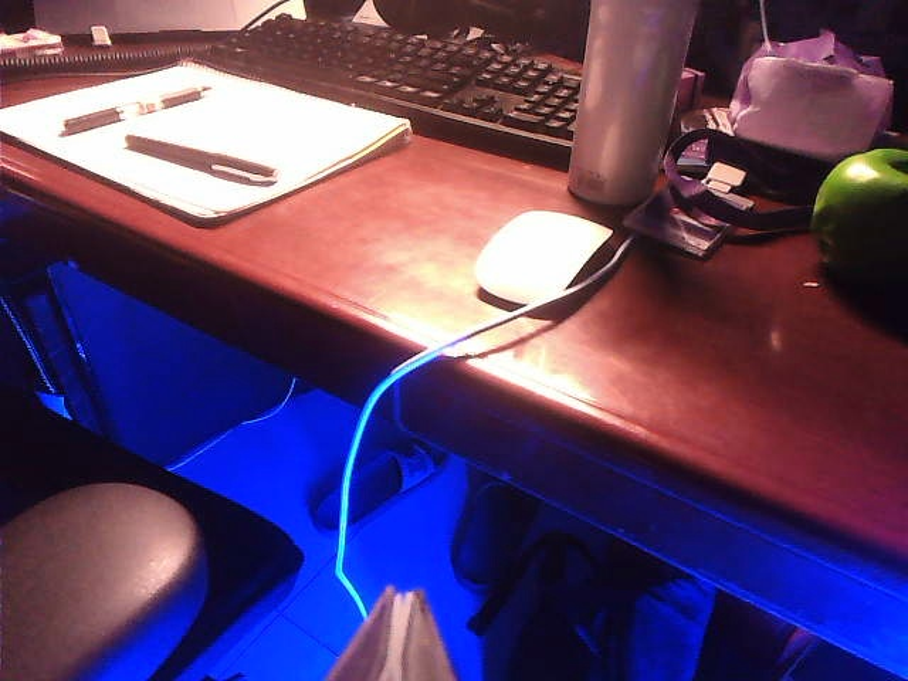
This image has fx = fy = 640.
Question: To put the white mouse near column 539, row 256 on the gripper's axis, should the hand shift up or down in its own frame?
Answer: down

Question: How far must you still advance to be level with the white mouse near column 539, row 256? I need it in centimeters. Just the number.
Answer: 29.3

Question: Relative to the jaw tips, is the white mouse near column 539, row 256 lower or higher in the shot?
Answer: higher

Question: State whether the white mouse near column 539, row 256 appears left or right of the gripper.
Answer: right

